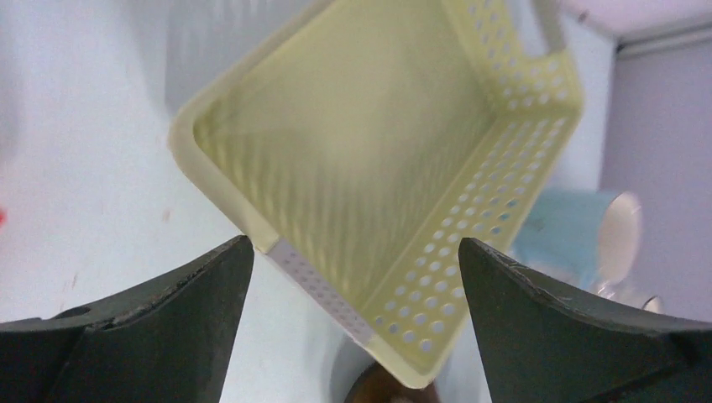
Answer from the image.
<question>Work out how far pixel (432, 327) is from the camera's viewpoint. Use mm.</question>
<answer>About 248mm.</answer>
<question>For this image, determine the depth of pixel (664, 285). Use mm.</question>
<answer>About 536mm.</answer>
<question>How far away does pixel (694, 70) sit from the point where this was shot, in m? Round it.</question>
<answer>About 0.51m.</answer>
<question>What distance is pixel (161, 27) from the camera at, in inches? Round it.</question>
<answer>About 8in.</answer>
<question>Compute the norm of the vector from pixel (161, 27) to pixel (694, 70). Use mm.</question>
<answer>About 669mm.</answer>
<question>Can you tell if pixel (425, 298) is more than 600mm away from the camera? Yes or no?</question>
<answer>No.</answer>
